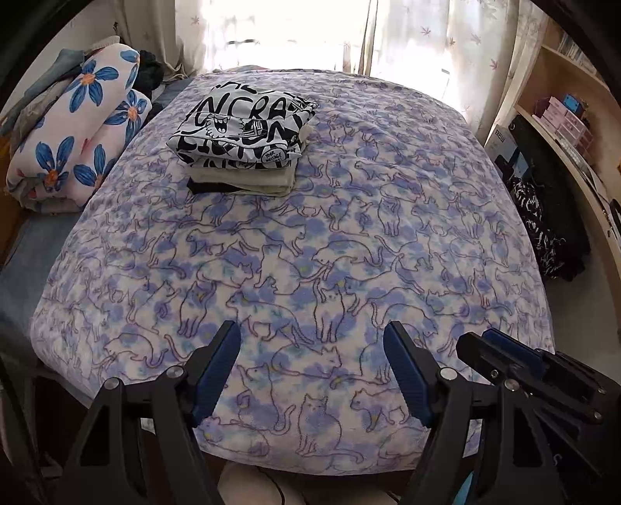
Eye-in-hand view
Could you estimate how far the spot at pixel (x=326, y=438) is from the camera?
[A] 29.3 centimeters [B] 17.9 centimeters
[A]
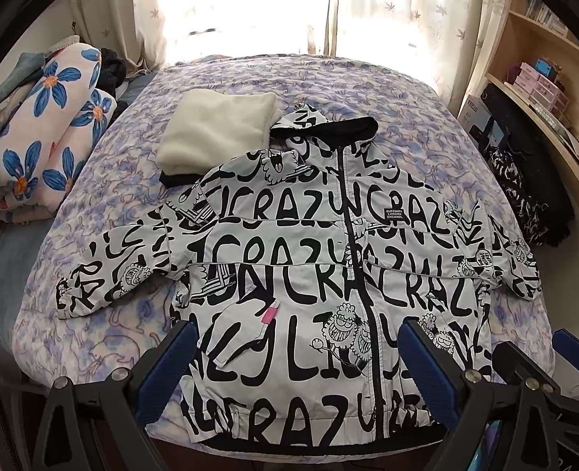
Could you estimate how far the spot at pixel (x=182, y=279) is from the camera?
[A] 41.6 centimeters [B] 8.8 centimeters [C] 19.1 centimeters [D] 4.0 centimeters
[A]
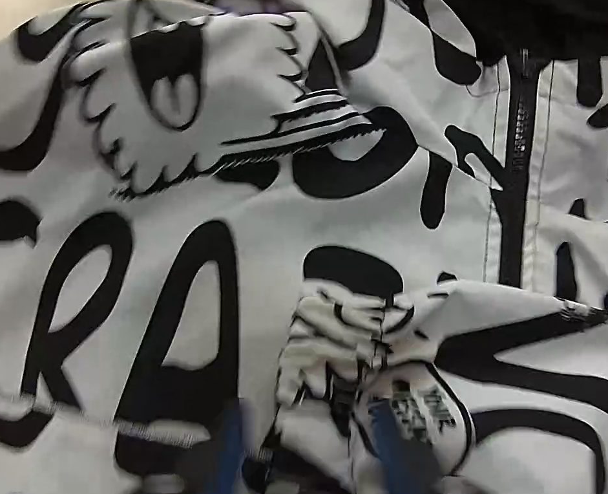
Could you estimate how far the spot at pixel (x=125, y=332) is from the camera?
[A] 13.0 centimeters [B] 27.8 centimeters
[A]
